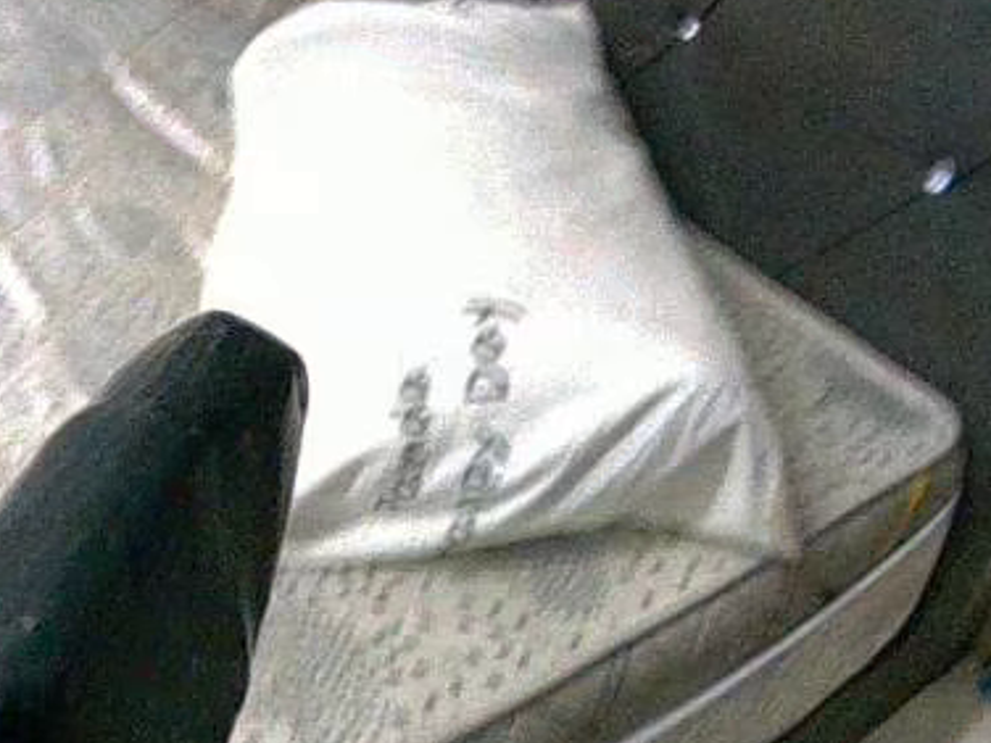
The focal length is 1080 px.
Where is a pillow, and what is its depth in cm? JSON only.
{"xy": [504, 325], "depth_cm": 61.7}
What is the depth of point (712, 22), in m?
0.902
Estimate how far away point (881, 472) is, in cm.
76.7
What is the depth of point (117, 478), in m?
0.070
